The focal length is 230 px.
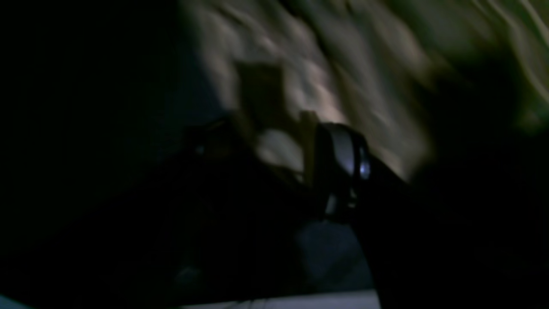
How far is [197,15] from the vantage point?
0.553ft

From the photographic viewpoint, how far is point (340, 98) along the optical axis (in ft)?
0.489

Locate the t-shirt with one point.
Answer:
[321, 64]

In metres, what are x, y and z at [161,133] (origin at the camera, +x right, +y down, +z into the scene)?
(-0.093, -0.019, 0.185)

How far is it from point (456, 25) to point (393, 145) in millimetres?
78

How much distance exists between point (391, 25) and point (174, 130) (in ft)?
0.546

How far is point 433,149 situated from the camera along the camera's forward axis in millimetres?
143

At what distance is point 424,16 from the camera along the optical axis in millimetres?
137

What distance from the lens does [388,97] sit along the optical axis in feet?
0.472

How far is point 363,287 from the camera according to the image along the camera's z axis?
16.4cm

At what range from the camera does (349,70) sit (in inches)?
5.76

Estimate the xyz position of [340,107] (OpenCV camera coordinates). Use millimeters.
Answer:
(39, -31, 149)

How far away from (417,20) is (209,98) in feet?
0.470

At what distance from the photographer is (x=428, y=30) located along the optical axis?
13.7cm

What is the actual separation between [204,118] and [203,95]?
0.017m
